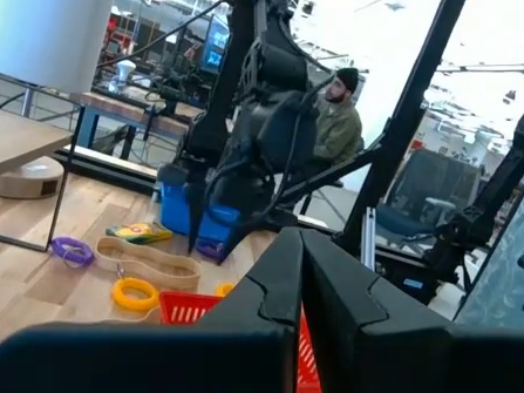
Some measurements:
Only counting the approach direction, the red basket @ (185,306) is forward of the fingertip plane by 199 mm.
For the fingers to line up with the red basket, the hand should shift 83 mm to the left.
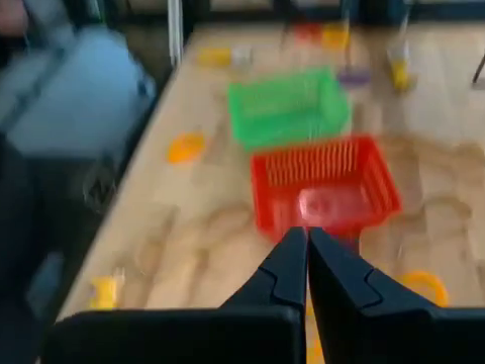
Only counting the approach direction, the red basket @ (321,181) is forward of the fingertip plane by 303 mm.
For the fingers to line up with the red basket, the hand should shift 42 mm to the right.
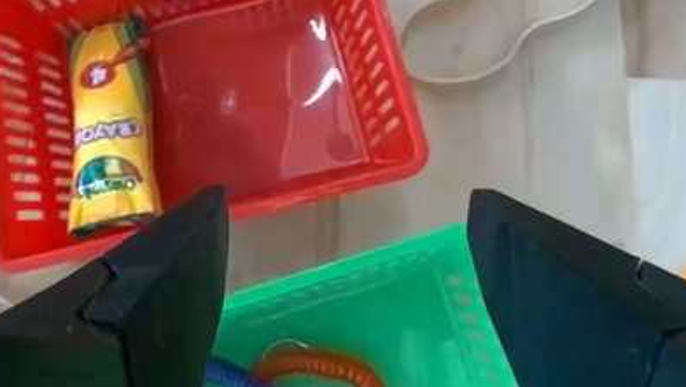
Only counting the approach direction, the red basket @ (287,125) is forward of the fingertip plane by 136 mm.
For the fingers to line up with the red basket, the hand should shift 14 mm to the left.
